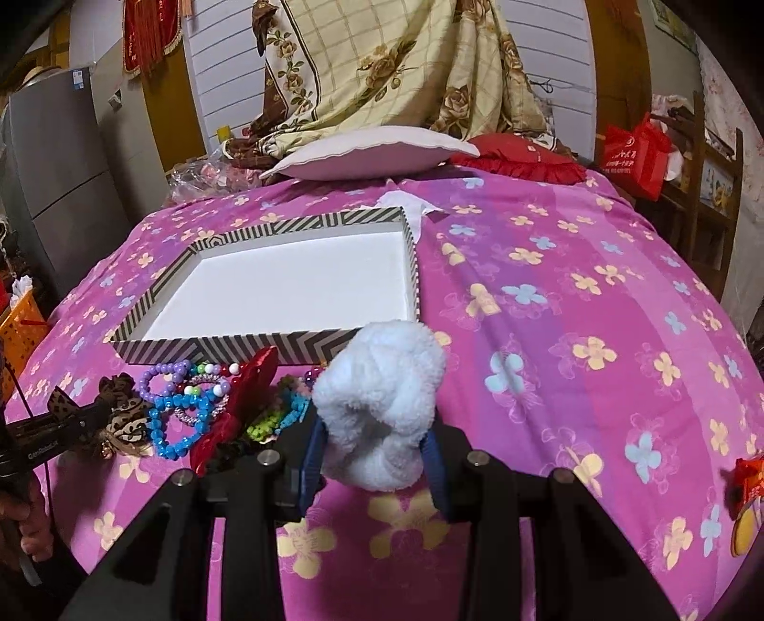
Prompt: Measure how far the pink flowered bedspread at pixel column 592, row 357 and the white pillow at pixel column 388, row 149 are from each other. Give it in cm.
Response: 48.6 cm

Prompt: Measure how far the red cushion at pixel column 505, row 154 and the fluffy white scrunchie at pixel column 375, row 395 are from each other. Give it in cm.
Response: 69.9 cm

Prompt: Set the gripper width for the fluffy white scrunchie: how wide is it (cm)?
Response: 4.2 cm

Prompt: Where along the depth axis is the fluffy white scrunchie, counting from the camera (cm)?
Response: 9.1 cm

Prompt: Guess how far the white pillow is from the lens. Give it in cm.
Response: 48.1 cm

